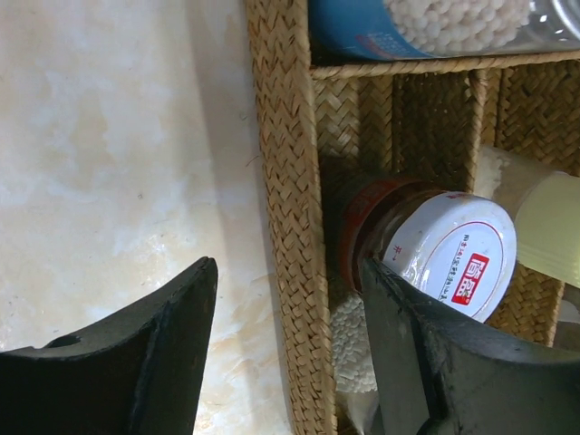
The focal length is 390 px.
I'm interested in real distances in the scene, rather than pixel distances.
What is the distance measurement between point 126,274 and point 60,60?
0.102 meters

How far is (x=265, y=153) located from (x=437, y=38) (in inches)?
3.89

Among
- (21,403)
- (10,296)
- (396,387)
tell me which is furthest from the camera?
(10,296)

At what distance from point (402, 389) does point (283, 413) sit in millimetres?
198

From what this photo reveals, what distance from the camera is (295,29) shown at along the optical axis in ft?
0.448

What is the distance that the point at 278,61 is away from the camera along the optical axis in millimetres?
152

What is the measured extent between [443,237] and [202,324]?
0.088 metres

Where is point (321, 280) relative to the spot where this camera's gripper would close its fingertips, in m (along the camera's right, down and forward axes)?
(0.014, 0.008, 0.022)

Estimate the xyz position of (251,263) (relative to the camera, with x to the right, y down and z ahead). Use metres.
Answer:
(-0.022, 0.026, 0.224)

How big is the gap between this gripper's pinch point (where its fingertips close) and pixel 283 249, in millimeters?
48

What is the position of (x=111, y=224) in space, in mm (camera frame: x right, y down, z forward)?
(-86, 3, 188)

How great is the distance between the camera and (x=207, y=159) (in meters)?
0.197

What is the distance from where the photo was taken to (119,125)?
0.177 meters

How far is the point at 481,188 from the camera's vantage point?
0.653 ft

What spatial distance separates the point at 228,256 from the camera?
8.55 inches

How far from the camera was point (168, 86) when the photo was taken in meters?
0.180

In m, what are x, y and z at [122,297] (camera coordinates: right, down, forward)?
(-0.086, 0.041, 0.201)

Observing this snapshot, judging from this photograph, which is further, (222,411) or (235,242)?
(222,411)

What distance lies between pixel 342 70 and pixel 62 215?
0.456ft

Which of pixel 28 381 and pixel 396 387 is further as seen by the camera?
pixel 396 387

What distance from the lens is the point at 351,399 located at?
0.208 metres

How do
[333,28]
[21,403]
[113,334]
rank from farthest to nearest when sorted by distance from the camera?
[333,28]
[113,334]
[21,403]

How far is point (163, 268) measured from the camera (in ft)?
0.672

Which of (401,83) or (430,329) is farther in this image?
(401,83)

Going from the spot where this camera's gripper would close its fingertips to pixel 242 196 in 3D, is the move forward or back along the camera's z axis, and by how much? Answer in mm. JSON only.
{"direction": "forward", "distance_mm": 61}

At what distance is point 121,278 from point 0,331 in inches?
2.29

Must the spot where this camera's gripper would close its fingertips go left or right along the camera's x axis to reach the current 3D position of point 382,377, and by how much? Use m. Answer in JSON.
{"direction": "right", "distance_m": 0.028}
